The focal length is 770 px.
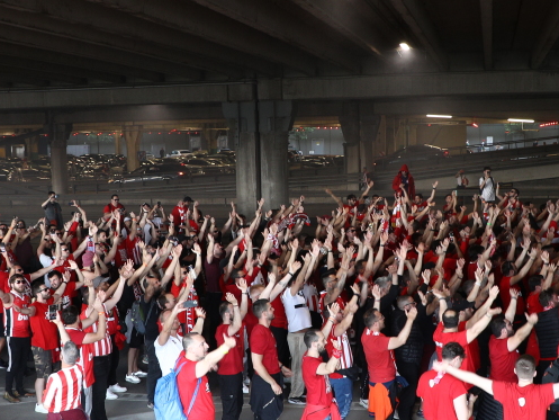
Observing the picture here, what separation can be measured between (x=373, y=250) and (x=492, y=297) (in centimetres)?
437

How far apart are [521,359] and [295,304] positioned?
397cm

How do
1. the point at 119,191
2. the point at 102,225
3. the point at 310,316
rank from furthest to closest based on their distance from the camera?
1. the point at 119,191
2. the point at 102,225
3. the point at 310,316

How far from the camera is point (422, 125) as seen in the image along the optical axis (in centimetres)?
6334

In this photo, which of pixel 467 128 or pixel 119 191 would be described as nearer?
pixel 119 191

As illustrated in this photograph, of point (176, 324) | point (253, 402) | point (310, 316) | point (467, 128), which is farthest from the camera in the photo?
point (467, 128)

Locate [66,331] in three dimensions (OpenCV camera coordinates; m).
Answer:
(-1.89, 1.09, 7.00)

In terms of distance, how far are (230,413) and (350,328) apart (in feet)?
8.31

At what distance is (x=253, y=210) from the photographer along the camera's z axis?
26977mm

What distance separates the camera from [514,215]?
15.2 metres

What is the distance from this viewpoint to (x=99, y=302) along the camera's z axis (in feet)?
25.7

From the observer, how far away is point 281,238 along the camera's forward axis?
12.8 meters

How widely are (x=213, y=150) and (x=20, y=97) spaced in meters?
35.7

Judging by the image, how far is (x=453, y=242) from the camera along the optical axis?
1104 cm

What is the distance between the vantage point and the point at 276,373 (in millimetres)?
7800

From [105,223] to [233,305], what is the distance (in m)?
8.44

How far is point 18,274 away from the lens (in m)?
9.26

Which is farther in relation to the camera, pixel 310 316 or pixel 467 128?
pixel 467 128

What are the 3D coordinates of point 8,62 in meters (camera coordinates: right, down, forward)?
(-6.86, -3.75, 19.98)

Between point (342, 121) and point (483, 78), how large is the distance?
15.9m

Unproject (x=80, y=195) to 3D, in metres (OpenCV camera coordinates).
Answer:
(-10.17, -0.75, 40.12)

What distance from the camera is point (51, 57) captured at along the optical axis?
63.8ft
